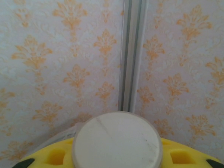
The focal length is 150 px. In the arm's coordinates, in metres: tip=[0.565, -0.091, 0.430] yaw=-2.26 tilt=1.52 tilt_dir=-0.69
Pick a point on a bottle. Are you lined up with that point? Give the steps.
Bottle: pixel (117, 143)
Spot straight below the gripper: (120, 142)
Offset right in the image ≈ -0.002 m
Offset up in the image ≈ -0.020 m
Image right, in the arm's axes = (cos(yaw), sin(yaw)) = (cos(-2.26), sin(-2.26)) = (-0.636, -0.772)
Image up, in the arm's axes = (-sin(yaw), cos(yaw)) = (0.772, -0.636)
Move = offset right * image right + offset up * image up = -0.002 * (-0.636, -0.772) + (-0.020) * (0.772, -0.636) = (-0.014, 0.014) m
New position = tip + move = (0.565, -0.091) + (-0.014, 0.014) = (0.551, -0.077) m
Length of the move = sqrt((-0.014)^2 + 0.014^2) = 0.01980 m
Lined up (within 0.02 m)? 0.01980 < 0.02, so yes
